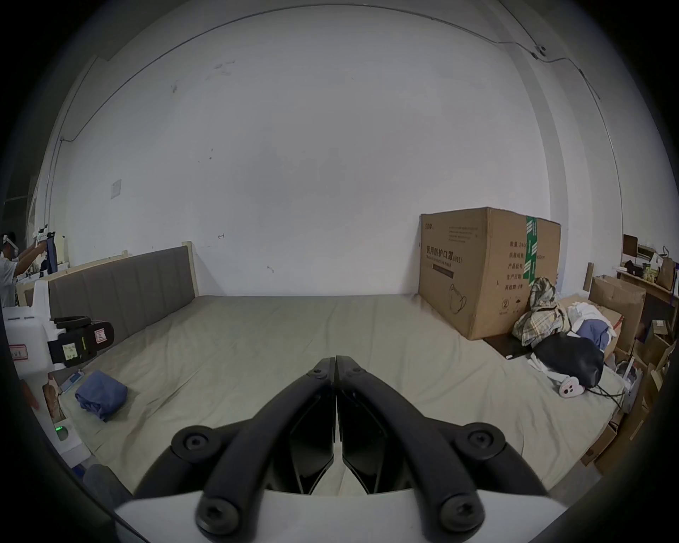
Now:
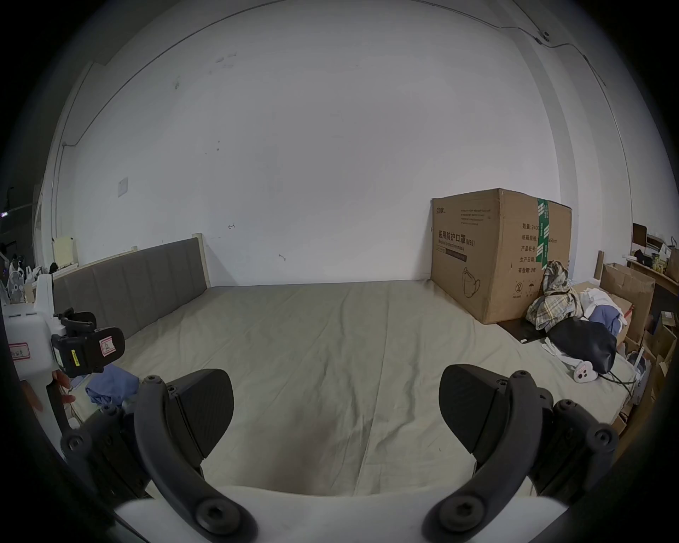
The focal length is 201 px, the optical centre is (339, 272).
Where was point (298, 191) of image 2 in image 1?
[288, 204]
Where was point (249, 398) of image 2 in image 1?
[234, 411]
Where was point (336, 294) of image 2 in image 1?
[323, 308]
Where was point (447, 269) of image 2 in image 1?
[434, 284]
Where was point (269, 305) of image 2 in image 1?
[256, 318]
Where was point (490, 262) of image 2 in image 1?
[476, 279]
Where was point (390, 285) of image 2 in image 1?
[377, 299]
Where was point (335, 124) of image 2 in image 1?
[327, 137]
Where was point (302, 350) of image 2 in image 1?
[287, 365]
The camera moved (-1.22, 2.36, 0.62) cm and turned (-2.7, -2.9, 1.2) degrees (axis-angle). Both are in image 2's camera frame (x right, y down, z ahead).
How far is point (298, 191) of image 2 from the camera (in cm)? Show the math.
In image 1: (288, 204)
Lens distortion: small
Without the rotation = (288, 204) rotated by (2.7, 2.9, -1.2) degrees = (296, 195)
Shift in y = 195 - 191 = 4 px, too small to triangulate
Depth ≈ 109.5 cm
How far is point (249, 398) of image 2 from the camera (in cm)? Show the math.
In image 1: (234, 411)
Lens distortion: too large to triangulate
Depth ≈ 37.5 cm
